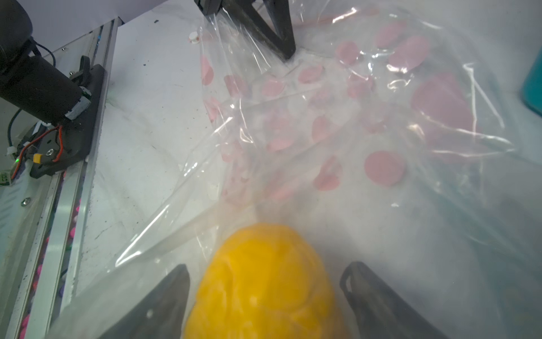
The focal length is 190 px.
1. Camera distance of the pear at (x=264, y=281)? No need to be exact.
3 inches
